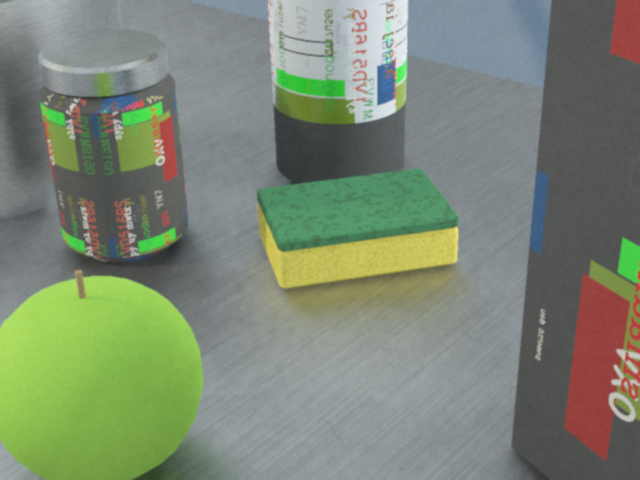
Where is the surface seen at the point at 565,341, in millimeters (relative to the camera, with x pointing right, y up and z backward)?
(81, -34, -337)

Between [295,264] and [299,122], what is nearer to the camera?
[295,264]

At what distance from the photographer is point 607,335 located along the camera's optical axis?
318 mm

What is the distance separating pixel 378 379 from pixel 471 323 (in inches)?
2.31

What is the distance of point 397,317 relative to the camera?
0.460 m

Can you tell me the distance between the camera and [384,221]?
484 mm

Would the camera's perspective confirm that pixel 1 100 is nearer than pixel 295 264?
No

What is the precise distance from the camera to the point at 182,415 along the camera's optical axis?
351 millimetres

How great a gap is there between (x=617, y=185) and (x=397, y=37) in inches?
10.66

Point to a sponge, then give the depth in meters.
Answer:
[356,227], 0.479 meters

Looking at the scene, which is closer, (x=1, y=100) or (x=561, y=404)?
(x=561, y=404)

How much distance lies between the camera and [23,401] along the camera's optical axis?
13.09 inches

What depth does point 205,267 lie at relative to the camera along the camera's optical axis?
0.503m

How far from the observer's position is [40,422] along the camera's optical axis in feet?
1.088

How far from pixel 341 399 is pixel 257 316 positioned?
7.1cm

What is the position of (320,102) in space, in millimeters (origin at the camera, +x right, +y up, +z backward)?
(0, 74, -549)

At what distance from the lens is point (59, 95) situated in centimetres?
47.1
